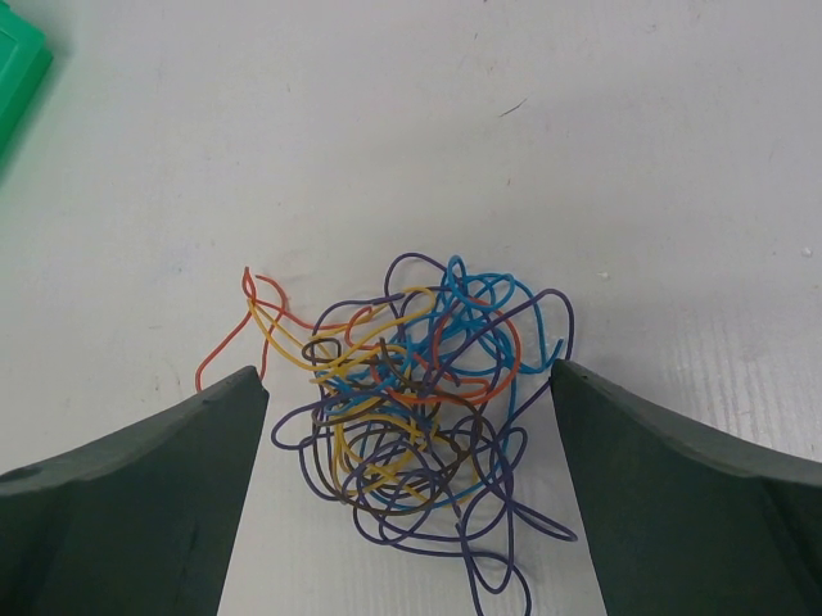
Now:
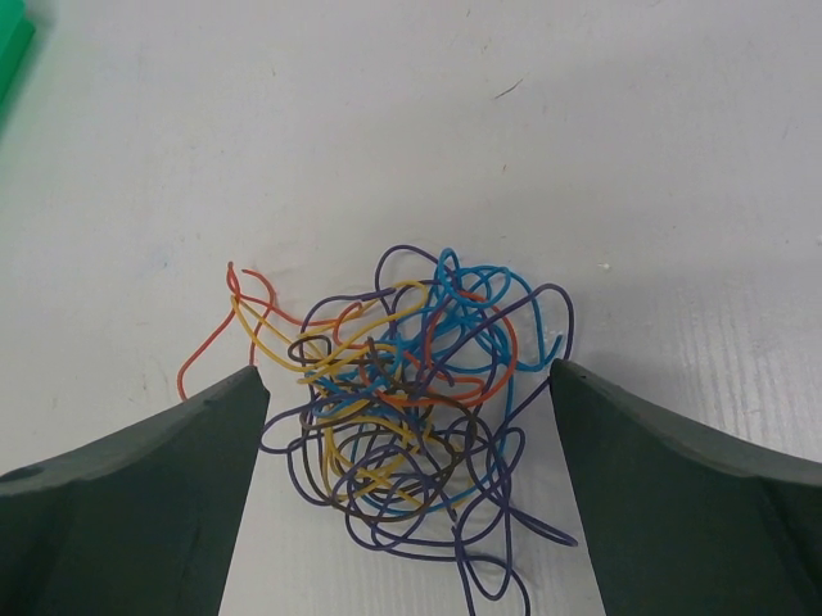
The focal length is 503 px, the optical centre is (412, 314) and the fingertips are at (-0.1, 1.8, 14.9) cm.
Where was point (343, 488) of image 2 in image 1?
[352, 484]
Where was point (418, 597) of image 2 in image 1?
[422, 593]
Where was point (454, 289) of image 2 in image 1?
[461, 293]
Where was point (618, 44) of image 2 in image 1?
[616, 67]
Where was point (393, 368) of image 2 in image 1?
[403, 369]
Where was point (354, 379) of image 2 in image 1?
[363, 380]
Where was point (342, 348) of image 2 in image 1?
[354, 349]
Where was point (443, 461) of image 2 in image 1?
[448, 459]
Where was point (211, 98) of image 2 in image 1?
[226, 112]
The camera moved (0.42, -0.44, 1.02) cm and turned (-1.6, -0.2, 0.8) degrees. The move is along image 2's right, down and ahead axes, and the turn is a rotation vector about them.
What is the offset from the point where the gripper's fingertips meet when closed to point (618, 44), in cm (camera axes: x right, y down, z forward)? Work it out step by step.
Same point in image 1: (616, 67)
Lens distortion: small
With the camera's turn undone = (616, 67) rotated by (1.6, 0.2, -0.8) degrees = (617, 46)
Disparity in y = 46 − 44 = 2 px, too small to triangulate
Estimated depth ≈ 20.5 cm
Right of the camera ≈ 8.5 cm
Down from the camera ≈ -11.2 cm
Offset = (right, down, depth) − fingertips = (8.5, -11.2, 20.5) − (-0.1, 1.8, 14.9) = (8.6, -13.0, 5.6) cm
Is that point where the fingertips would close? no
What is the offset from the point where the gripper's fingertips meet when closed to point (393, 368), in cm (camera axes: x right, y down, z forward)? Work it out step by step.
Same point in image 1: (403, 369)
Lens distortion: small
With the camera's turn undone = (403, 369) rotated by (1.6, 0.2, -0.8) degrees = (405, 355)
Disparity in y = 355 − 368 = -13 px
Pixels from centre = 355 − 314 = 41 px
Depth = (focal length × move down − pixels from centre × move ahead) ÷ disparity = (503 × (-0.44) − 41 × 1.02) ÷ (-13) = (-221.32 − 41.82) ÷ (-13) = -263.14 ÷ (-13) = 20.2 cm
Right of the camera = (x − centre x) × depth ÷ focal length = (393 − 412) × 20.2 ÷ 503 = -0.8 cm
Down from the camera = (y − centre y) × depth ÷ focal length = (368 − 314) × 20.2 ÷ 503 = 2.2 cm
Offset = (right, down, depth) − fingertips = (-0.8, 2.2, 20.2) − (-0.1, 1.8, 14.9) = (-0.7, 0.4, 5.3) cm
Is that point where the fingertips would close? no
